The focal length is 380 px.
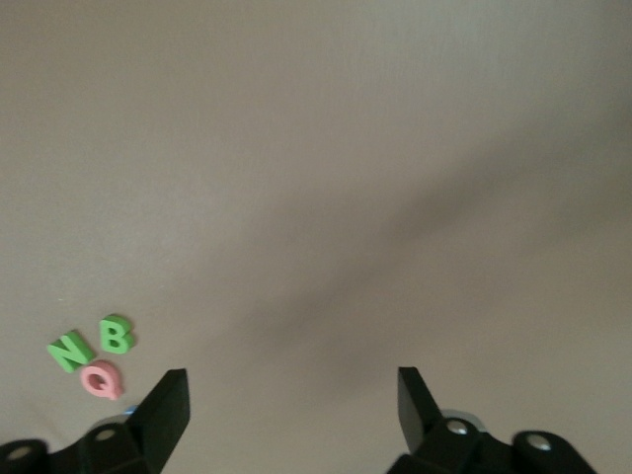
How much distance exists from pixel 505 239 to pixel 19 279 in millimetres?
386

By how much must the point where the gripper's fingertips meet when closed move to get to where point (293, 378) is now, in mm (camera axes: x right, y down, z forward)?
(-9, 53, 143)

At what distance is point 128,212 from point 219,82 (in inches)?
4.72

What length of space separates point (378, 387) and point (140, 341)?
0.660 feet

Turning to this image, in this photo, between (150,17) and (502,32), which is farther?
(150,17)

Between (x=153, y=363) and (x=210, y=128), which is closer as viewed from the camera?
(x=210, y=128)

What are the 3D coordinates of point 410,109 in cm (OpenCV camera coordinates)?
(5.6, -7.8, 23.1)

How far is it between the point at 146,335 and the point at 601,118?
0.35m

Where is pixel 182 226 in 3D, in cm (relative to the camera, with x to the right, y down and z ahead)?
(-10.0, -0.9, 28.1)

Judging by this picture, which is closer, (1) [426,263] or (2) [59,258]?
(1) [426,263]

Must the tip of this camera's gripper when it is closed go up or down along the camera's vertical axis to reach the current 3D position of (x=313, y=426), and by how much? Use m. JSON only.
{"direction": "down", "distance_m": 0.097}

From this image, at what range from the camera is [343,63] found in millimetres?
229

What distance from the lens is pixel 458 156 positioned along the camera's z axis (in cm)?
23.4

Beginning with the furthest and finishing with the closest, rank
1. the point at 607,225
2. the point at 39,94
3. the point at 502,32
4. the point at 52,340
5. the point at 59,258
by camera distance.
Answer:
the point at 52,340
the point at 59,258
the point at 39,94
the point at 607,225
the point at 502,32

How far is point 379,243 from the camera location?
0.26 m

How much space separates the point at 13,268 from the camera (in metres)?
0.32

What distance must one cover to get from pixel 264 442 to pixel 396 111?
293 mm

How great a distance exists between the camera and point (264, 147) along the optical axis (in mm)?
253

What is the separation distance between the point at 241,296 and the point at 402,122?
16.9 cm

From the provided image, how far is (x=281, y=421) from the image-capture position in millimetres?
323

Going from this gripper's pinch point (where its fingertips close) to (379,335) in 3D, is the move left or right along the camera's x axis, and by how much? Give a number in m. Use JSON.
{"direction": "right", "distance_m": 0.056}

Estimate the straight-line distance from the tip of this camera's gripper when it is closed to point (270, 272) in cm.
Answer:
12.4

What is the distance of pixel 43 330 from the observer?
1.107 ft

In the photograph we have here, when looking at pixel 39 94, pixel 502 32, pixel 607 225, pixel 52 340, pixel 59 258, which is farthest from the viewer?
pixel 52 340

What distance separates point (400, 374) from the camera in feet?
0.47

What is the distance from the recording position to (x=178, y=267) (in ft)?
0.96

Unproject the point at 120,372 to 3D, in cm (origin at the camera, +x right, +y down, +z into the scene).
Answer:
(-17.6, 12.0, 33.8)
